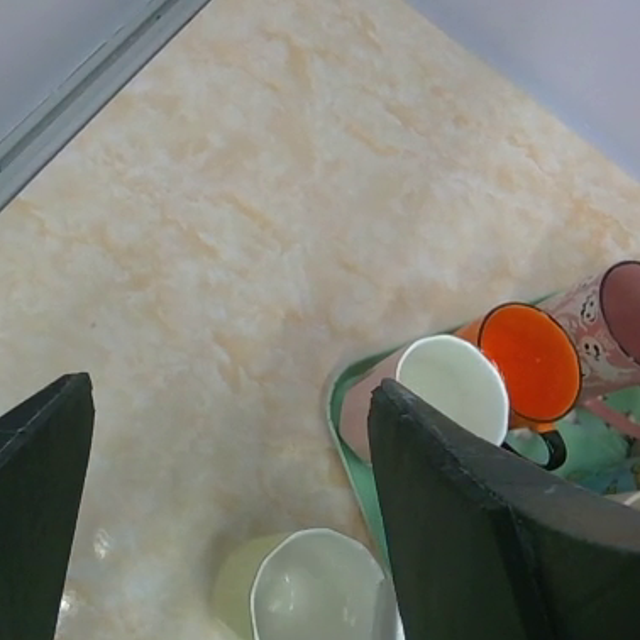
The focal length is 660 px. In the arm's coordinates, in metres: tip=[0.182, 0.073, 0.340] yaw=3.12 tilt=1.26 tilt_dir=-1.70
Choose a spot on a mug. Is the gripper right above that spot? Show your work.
Mug: at (628, 317)
Going straight down, the gripper lands at: (86, 510)
Offset right in the picture ≈ 0.362 m
Offset up in the picture ≈ 0.130 m
Picture right, in the arm's axes = (cos(yaw), sin(yaw)) = (cos(3.12), sin(3.12)) = (-1.000, 0.022)
Picture up, in the arm's axes = (-sin(yaw), cos(yaw)) = (-0.022, -1.000)
Move = offset right × picture right + offset up × picture up = 0.362 × (-1.000, 0.022) + 0.130 × (-0.022, -1.000) = (-0.365, -0.122) m
New position = tip + move = (0.182, 0.073) + (-0.365, -0.122) = (-0.183, -0.049) m
Length of the move = √((-0.365)² + (-0.122)²) = 0.385 m
Lined up (within 0.02 m)? 0.385 ≥ 0.02, so no
